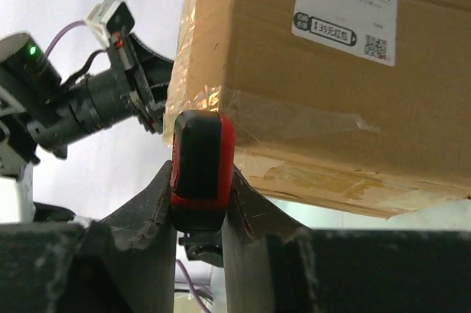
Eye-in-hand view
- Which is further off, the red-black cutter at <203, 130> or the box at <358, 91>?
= box
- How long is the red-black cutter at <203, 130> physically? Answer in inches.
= 1.6
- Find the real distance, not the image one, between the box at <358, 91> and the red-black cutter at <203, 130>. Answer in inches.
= 5.7
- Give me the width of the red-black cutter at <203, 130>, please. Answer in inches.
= 0.7
